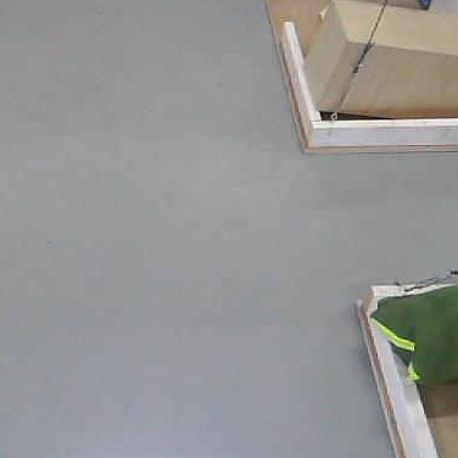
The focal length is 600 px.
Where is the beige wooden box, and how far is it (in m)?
(362, 55), 1.664 m
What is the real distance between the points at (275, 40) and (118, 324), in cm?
124.8
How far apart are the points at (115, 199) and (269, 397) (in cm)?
68.8
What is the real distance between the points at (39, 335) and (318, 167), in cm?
91.7
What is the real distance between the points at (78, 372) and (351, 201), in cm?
88.1
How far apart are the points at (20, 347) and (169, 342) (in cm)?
35.1
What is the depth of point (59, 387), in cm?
134.6
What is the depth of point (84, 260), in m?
1.56
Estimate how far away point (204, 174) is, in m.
1.76
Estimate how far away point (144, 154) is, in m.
1.81
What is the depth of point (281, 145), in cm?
181.8
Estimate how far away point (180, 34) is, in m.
2.22
